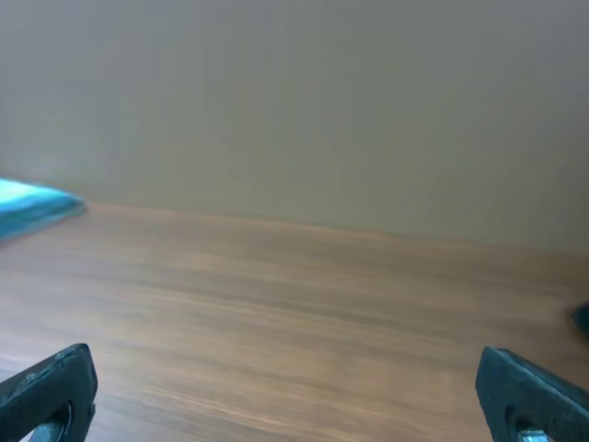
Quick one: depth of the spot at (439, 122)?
Roughly 526 mm.

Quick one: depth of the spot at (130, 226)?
Roughly 627 mm.

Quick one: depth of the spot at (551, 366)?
Roughly 357 mm.

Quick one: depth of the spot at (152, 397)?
Roughly 325 mm.

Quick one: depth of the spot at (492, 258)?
Roughly 536 mm.

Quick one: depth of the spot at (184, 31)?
Roughly 562 mm.

